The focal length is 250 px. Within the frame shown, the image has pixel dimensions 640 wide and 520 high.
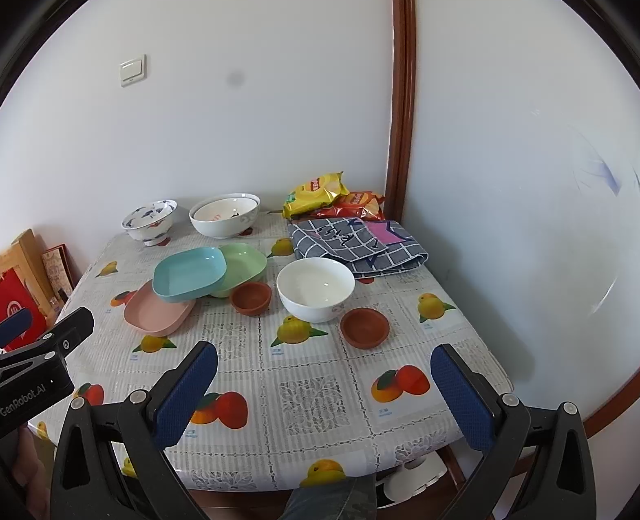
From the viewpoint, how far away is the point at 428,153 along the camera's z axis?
62.1 cm

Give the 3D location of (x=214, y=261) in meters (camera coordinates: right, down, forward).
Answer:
(-0.202, 0.002, 0.450)

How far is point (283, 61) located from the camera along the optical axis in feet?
1.78

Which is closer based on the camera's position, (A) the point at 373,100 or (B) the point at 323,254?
(B) the point at 323,254

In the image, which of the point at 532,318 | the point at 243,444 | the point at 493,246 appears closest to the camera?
the point at 243,444

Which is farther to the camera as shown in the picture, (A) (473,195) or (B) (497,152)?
(A) (473,195)

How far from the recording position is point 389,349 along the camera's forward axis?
0.35 metres

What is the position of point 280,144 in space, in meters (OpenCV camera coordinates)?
(-0.116, -0.342, 0.680)

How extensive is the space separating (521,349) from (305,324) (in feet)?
1.45

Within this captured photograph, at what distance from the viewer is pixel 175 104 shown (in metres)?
0.53

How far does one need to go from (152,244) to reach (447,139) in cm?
83.4

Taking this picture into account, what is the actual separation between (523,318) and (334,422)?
412 mm

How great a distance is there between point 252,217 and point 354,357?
420 millimetres

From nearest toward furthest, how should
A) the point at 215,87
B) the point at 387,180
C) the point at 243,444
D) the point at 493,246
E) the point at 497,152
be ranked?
1. the point at 243,444
2. the point at 497,152
3. the point at 493,246
4. the point at 215,87
5. the point at 387,180

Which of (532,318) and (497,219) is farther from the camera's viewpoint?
(497,219)

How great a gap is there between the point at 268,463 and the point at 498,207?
1.922 feet

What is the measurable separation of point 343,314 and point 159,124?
2.376ft

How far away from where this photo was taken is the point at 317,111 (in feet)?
2.12

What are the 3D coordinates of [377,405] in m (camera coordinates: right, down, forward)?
(0.073, 0.183, 0.273)

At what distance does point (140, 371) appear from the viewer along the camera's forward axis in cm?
28.5

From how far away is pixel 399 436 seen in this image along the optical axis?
236mm

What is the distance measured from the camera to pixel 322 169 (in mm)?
749

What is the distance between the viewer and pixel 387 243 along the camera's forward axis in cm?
53.4
